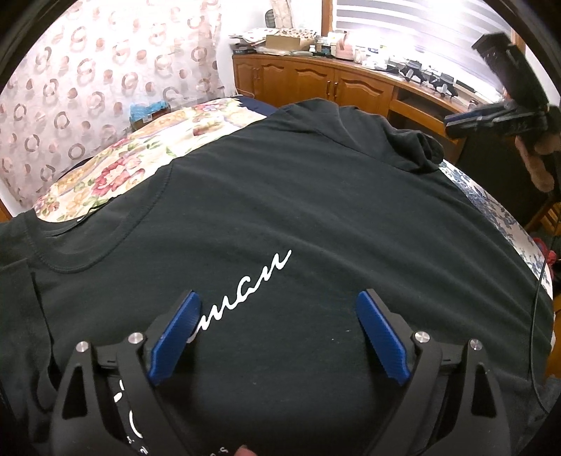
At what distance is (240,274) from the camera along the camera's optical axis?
12.2 centimetres

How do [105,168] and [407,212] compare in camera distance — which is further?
[105,168]

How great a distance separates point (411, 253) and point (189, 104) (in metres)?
2.028

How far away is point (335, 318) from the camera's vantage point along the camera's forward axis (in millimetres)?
106

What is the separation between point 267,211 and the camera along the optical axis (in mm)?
153

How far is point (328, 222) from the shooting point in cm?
14.6

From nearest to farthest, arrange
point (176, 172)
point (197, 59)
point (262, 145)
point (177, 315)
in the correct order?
1. point (177, 315)
2. point (176, 172)
3. point (262, 145)
4. point (197, 59)

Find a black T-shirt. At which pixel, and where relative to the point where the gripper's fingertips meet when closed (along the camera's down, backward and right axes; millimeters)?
(315, 218), offset (-45, -18, 26)

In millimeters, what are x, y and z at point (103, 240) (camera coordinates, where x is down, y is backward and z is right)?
(7, -136, -146)

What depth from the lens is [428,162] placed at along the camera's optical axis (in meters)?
0.179

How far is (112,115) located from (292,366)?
1.989 metres

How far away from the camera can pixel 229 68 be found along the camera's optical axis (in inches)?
62.57

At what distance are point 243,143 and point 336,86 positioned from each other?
1243mm

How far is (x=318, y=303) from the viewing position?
11.1 centimetres

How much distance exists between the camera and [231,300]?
0.369ft

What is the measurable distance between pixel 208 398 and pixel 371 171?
217mm

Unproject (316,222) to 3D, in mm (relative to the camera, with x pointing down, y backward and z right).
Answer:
(-7, -146, 26)

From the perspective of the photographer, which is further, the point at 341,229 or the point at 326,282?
the point at 341,229
